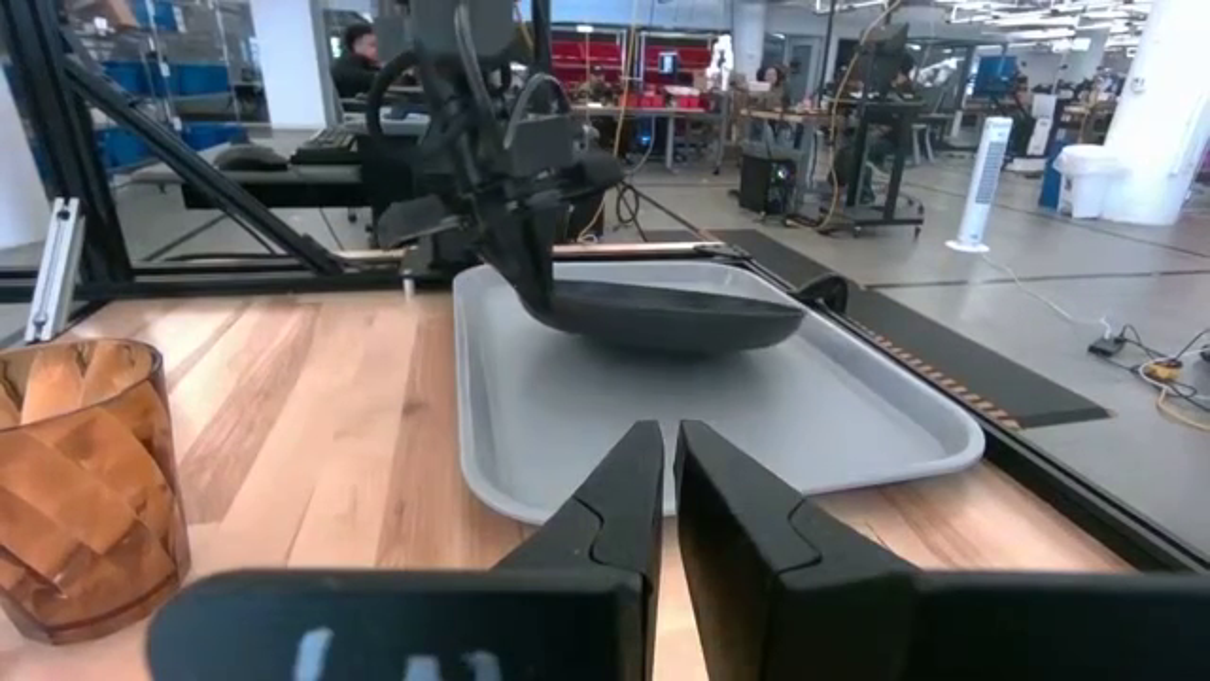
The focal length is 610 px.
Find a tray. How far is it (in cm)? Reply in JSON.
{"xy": [817, 405], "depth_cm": 45.0}
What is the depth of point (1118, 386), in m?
2.37
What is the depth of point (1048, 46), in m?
4.70
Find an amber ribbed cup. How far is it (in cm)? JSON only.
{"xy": [95, 541], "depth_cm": 24.9}
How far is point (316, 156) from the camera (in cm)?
124.7
